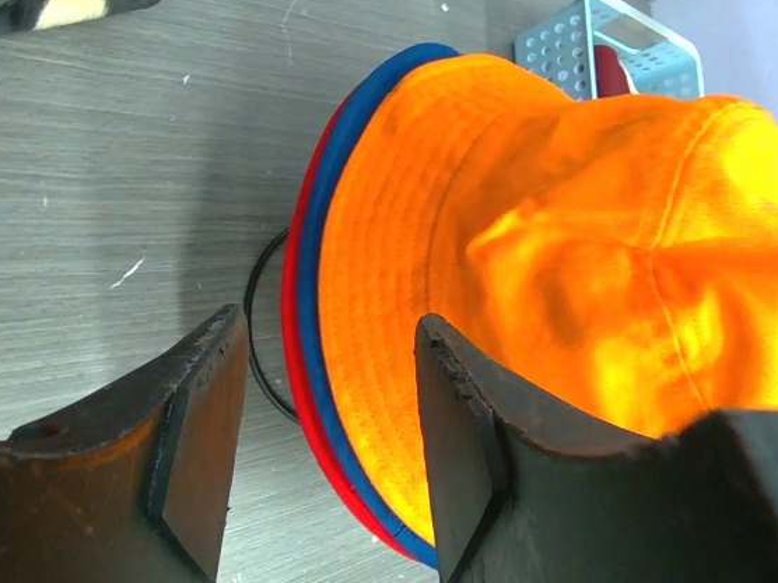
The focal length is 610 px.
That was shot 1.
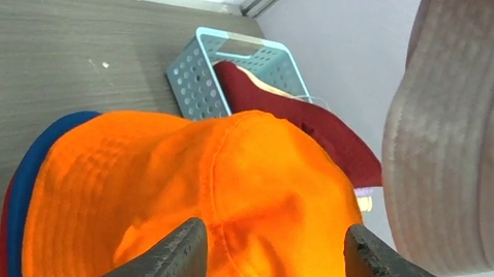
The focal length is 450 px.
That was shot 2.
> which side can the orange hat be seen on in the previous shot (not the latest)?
right
